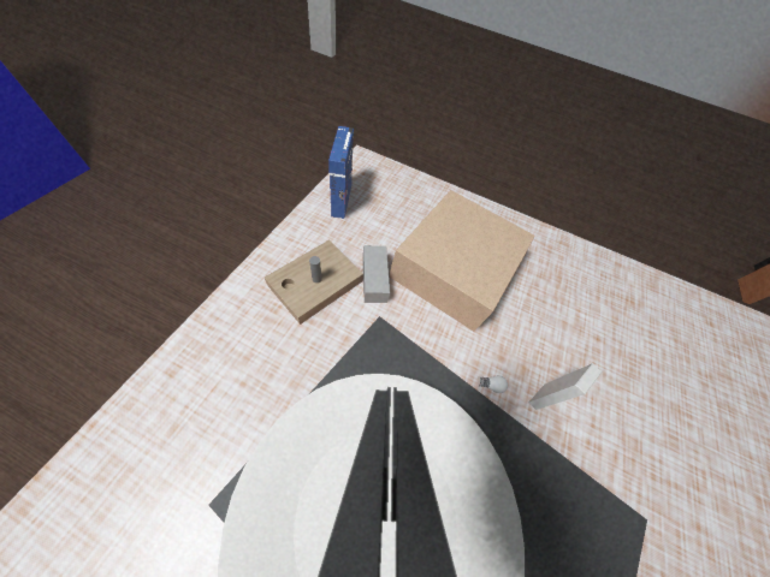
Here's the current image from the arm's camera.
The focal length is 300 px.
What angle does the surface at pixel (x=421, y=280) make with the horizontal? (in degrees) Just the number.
90
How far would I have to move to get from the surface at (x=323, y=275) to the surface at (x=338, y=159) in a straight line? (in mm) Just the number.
156
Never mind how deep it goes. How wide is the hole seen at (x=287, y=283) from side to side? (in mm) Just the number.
16
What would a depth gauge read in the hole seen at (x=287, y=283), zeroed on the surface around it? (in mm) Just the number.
12
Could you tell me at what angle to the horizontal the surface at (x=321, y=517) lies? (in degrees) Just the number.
0
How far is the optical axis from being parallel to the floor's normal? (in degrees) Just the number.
32
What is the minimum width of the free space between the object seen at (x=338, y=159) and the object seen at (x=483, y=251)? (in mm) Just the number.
120
